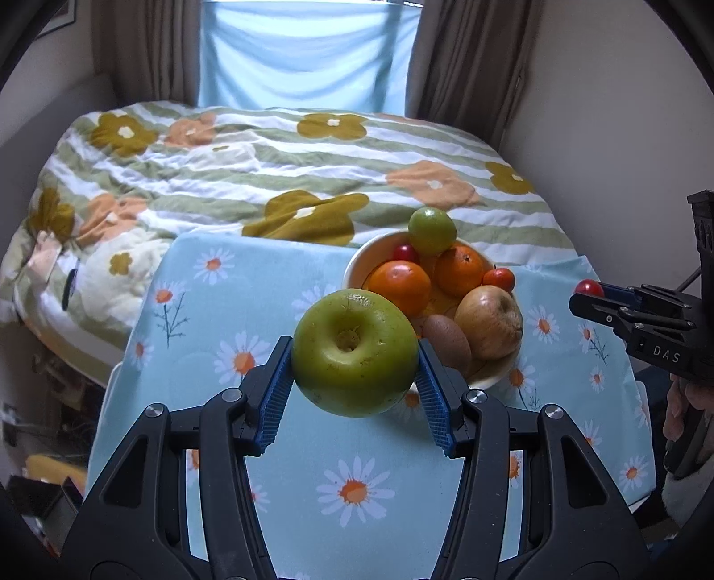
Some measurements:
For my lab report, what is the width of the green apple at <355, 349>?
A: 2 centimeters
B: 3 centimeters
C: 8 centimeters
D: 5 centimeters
D
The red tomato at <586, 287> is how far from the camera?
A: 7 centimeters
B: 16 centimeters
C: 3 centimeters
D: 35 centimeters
B
